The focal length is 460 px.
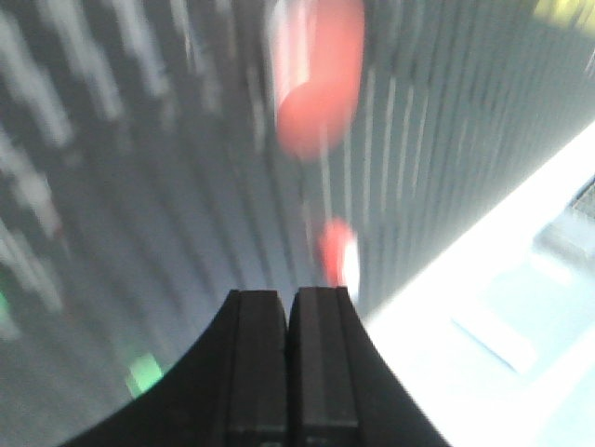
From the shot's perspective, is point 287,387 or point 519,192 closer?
point 287,387

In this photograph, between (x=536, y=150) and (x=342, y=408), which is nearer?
(x=342, y=408)

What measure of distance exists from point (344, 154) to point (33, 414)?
7.65 inches

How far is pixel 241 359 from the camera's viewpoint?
8.3 centimetres

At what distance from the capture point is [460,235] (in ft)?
1.538

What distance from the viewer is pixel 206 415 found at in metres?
0.066

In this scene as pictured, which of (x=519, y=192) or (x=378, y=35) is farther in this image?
(x=519, y=192)

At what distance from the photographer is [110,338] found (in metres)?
0.209

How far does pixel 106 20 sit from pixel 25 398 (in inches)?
6.31

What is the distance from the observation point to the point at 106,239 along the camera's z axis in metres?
0.179

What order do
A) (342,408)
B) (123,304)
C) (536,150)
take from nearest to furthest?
(342,408) → (123,304) → (536,150)

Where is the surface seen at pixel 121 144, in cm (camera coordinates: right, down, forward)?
(-5.8, -2.1, 16.2)

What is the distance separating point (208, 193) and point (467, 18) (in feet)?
0.587

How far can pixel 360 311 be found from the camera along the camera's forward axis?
1.296 ft

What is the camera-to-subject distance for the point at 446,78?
281 millimetres

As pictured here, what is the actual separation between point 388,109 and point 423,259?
21.7 cm

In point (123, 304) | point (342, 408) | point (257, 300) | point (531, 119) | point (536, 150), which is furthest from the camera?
point (536, 150)

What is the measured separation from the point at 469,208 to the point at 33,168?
15.29 inches

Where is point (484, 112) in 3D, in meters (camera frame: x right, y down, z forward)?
(0.148, -0.068, 0.345)

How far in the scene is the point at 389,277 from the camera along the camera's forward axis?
1.303 feet

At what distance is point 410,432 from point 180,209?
147 millimetres

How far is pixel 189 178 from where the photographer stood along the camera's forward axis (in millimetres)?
190

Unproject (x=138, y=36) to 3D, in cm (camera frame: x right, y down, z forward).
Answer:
(-4.7, -5.3, 14.7)
